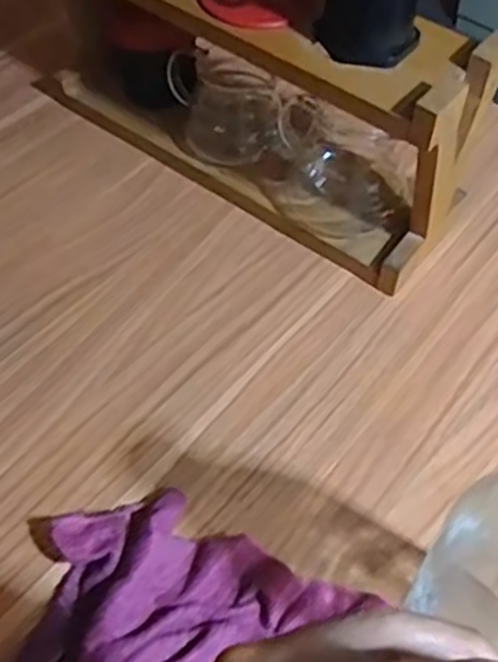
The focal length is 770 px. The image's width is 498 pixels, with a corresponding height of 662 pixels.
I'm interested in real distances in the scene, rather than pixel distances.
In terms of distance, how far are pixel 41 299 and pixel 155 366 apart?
12.9 cm

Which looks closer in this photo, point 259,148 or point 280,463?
point 280,463

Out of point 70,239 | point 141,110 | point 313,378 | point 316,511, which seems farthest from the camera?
point 141,110

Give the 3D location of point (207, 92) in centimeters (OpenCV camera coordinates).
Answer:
(-4.0, -23.4, 73.9)

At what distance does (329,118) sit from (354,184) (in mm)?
65

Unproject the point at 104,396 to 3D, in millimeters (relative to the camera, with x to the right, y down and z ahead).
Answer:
(-117, 53, 641)

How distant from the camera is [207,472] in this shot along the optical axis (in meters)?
0.606

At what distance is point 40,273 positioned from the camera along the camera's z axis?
71.9cm

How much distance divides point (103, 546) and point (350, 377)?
0.240 meters

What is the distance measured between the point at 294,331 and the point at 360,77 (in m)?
0.226

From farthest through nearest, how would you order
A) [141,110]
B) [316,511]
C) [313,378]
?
[141,110] → [313,378] → [316,511]

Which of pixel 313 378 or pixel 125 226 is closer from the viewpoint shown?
pixel 313 378

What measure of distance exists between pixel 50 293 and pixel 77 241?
69 millimetres

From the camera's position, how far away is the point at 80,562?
21.38 inches

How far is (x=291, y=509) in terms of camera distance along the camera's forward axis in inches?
23.22

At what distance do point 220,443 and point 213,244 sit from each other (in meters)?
0.213

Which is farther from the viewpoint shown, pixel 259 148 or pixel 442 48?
pixel 259 148

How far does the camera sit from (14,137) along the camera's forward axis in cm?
82.7

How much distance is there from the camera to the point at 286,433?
62.6 centimetres

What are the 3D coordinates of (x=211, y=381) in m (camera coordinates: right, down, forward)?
(-0.031, 0.041, 0.653)

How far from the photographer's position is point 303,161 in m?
0.749

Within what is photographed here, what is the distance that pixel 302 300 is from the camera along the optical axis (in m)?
0.706

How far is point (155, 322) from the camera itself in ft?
2.247
